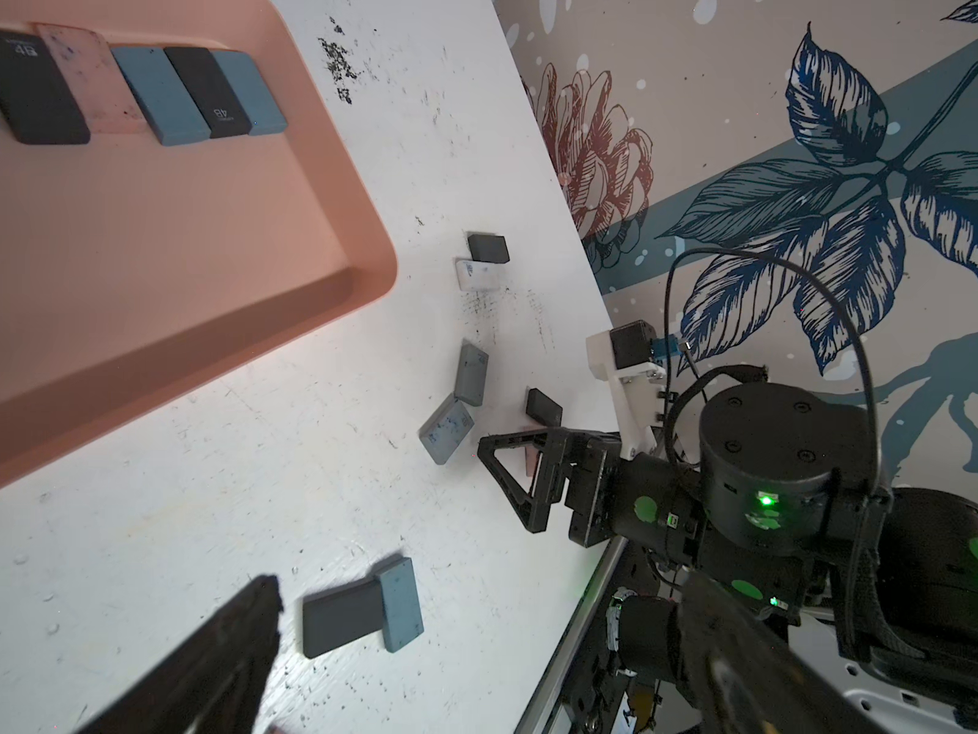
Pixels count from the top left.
In gripper terms, how much left/right and up/down until the tool tip points at the speckled blue eraser seen at (237,65), in centimetres?
14.6 left; 12.4 up
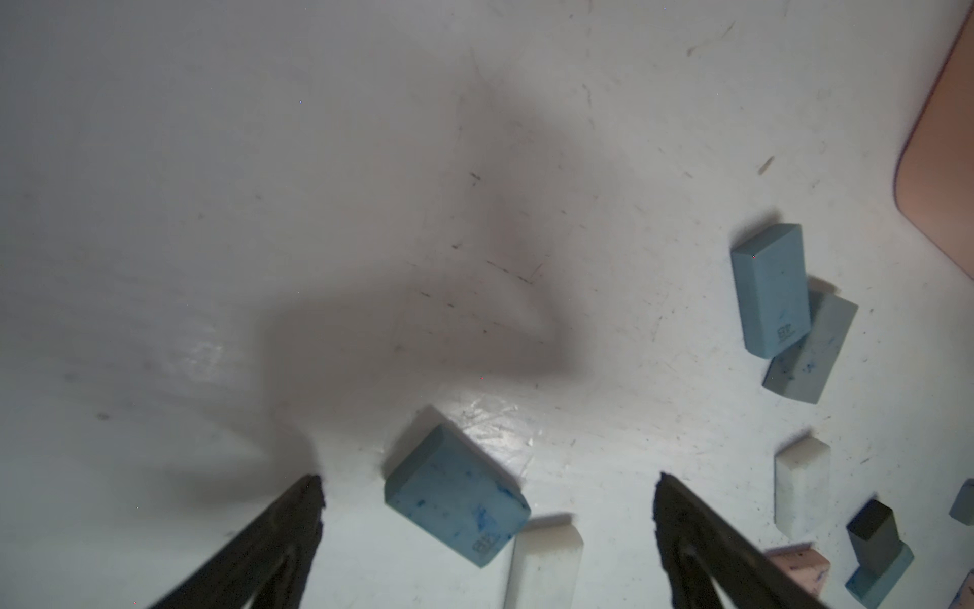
In gripper terms, how much left/right and up/down until the tool tip points at the speckled blue eraser seen at (448,491), in centimetres?
1.1 left; 1.0 down
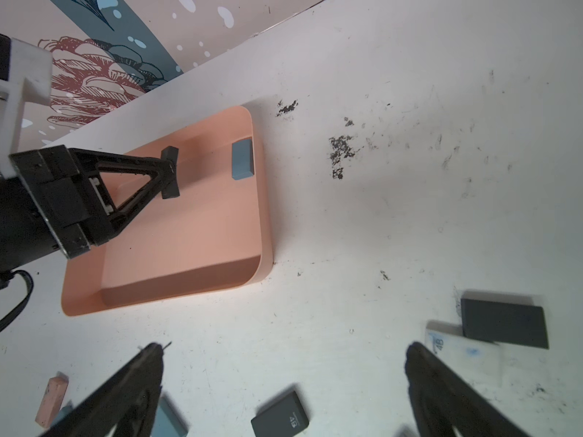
In gripper terms, how much left/right and up/down until the tool tip points at the blue-grey block seen at (243,164), in centimetres?
4.9 left; 1.1 up
